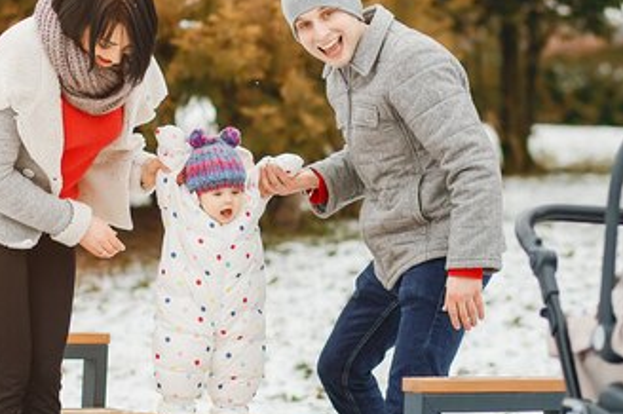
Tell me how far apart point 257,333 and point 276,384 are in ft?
14.4

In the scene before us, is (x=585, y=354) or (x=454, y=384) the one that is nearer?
(x=585, y=354)

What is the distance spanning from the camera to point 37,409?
6.53 m

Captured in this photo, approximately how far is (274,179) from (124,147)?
1.73ft

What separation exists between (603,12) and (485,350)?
1117 centimetres

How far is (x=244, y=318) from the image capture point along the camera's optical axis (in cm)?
641

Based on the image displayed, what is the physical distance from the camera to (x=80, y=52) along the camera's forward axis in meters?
6.23

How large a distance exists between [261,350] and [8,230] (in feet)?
3.01

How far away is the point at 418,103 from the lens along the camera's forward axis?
5.97 metres

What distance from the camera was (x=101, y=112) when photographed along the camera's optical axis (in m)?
6.39

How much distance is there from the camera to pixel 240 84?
14858 mm

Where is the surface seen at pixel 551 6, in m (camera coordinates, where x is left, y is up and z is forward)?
(-2.66, 2.22, 21.91)

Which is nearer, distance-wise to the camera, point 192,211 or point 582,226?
point 192,211

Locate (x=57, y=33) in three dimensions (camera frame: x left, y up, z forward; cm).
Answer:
(80, 55, 624)

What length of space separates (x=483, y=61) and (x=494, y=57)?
374mm

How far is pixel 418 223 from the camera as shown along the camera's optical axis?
608 centimetres

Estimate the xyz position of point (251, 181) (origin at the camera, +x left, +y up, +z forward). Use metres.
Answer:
(0.20, 0.08, 6.47)

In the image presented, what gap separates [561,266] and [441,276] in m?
7.65

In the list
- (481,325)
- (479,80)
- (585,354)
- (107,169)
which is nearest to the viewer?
(585,354)

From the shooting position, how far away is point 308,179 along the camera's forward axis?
6.55m

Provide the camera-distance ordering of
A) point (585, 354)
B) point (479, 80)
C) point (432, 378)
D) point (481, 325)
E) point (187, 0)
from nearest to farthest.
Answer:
point (585, 354) → point (432, 378) → point (481, 325) → point (187, 0) → point (479, 80)

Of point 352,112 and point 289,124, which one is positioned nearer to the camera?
point 352,112

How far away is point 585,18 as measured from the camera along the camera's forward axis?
21.8 metres
